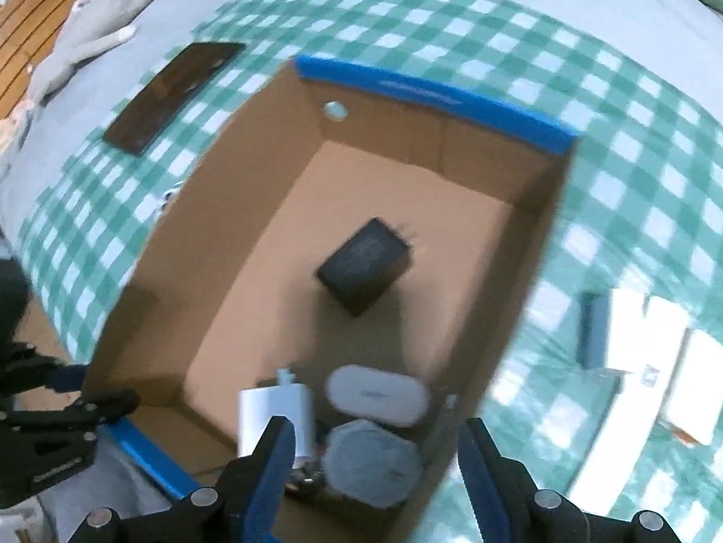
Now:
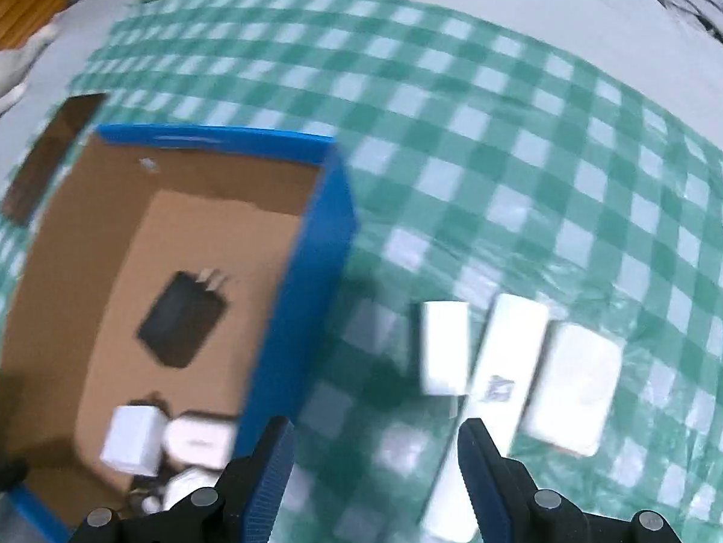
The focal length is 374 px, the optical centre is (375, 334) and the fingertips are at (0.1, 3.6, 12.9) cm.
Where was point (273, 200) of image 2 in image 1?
[469, 175]
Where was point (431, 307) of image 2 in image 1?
[615, 295]
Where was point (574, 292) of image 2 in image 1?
[700, 306]
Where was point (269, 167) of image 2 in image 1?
[494, 142]
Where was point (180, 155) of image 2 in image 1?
[391, 108]
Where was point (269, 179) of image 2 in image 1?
[482, 153]
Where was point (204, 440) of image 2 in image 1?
[381, 392]
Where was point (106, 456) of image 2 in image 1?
[248, 399]
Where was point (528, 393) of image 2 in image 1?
[668, 384]
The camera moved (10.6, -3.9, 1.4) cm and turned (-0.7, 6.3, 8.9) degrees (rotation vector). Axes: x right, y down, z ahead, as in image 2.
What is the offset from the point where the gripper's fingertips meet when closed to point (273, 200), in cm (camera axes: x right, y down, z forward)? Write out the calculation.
Match in image 1: (469, 175)
Lens distortion: too large to triangulate
Estimated depth ≈ 27.6 cm
Right of the camera ≈ -8.1 cm
Down from the camera ≈ -10.6 cm
Offset = (right, down, depth) - fingertips = (-8.1, -10.6, 27.6) - (0.1, 3.6, 12.9) = (-8.2, -14.2, 14.7) cm
Would the fingertips close on that exact spot? no
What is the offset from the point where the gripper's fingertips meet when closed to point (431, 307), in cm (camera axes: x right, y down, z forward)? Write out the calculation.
Match in image 1: (615, 295)
Lens distortion: too large to triangulate
Estimated depth ≈ 23.0 cm
Right of the camera = (x - centre x) · depth / focal length = (431 - 375) · 23.0 / 374 = 3.4 cm
Down from the camera = (y - centre y) · depth / focal length = (307 - 334) · 23.0 / 374 = -1.7 cm
Offset = (right, down, depth) - fingertips = (3.4, -1.7, 23.0) - (0.1, 3.6, 12.9) = (3.3, -5.3, 10.1) cm
Would the fingertips close on that exact spot? no
